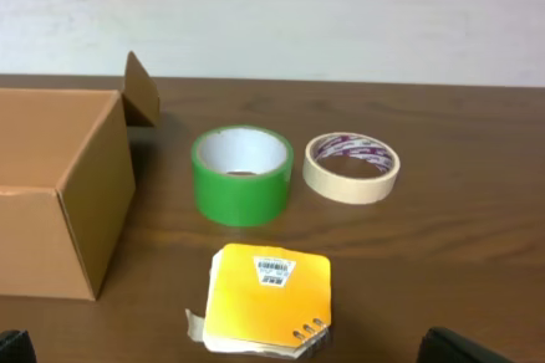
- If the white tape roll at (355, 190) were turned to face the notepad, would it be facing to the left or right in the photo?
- Left
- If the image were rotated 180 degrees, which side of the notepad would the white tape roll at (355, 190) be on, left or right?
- Left
